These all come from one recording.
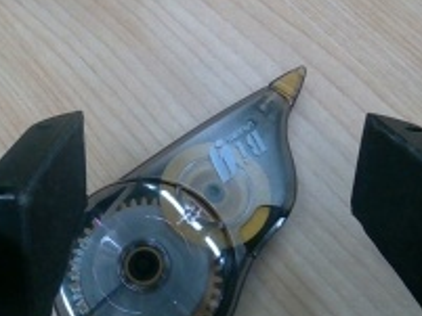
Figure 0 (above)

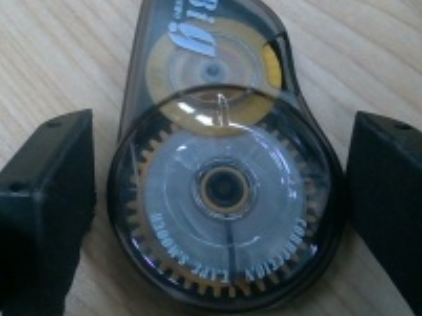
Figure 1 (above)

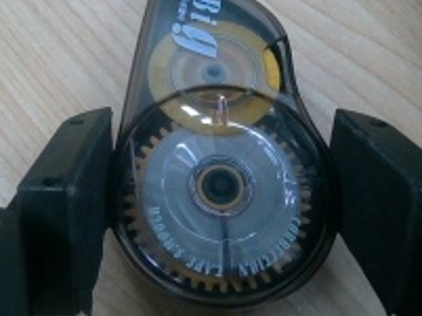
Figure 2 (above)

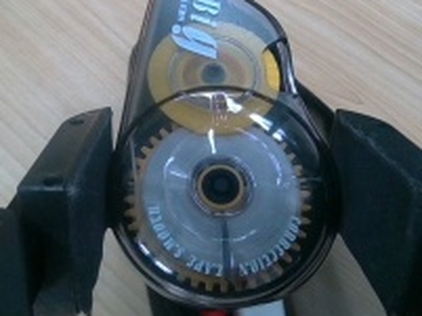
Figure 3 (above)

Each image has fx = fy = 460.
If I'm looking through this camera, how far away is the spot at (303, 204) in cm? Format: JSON {"result_cm": 9.2}
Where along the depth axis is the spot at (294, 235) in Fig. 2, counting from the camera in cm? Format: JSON {"result_cm": 8.7}
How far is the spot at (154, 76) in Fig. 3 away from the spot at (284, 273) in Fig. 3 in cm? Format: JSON {"result_cm": 4.8}
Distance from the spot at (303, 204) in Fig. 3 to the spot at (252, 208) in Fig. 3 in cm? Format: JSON {"result_cm": 1.0}
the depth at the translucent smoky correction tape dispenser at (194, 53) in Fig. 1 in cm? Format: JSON {"result_cm": 9.1}
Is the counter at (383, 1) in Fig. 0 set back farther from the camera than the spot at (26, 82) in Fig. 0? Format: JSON {"result": true}
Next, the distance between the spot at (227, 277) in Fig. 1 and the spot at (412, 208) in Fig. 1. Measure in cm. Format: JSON {"result_cm": 3.3}
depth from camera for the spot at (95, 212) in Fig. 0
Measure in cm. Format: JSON {"result_cm": 12.1}
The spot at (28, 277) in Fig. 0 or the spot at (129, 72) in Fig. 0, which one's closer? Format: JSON {"result": "spot at (28, 277) in Fig. 0"}
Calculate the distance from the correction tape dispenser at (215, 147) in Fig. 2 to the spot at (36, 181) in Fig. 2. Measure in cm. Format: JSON {"result_cm": 3.3}
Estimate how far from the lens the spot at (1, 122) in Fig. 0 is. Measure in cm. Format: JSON {"result_cm": 14.6}
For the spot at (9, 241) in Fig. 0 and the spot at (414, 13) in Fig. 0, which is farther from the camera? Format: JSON {"result": "spot at (414, 13) in Fig. 0"}
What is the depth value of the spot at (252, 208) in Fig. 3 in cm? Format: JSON {"result_cm": 9.0}
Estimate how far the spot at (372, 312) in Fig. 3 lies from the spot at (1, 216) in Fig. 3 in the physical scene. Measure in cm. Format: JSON {"result_cm": 20.4}
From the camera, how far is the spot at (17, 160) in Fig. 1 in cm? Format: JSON {"result_cm": 7.2}
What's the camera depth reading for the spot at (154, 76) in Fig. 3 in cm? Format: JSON {"result_cm": 9.8}
